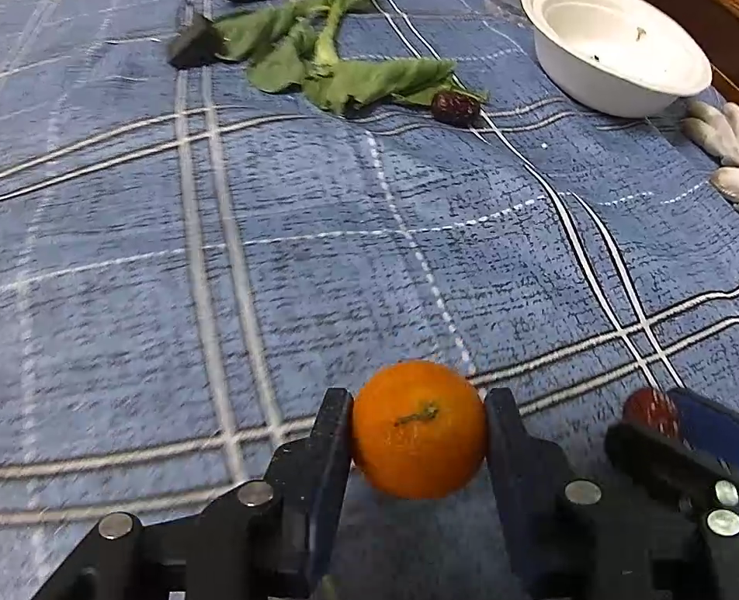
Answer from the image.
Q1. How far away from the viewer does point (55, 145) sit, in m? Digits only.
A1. 0.20

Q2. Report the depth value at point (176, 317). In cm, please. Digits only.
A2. 16

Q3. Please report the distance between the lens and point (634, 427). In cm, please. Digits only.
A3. 13

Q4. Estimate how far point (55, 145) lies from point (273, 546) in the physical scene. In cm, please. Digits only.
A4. 23

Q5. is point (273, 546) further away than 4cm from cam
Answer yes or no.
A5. Yes

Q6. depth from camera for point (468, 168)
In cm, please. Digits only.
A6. 21

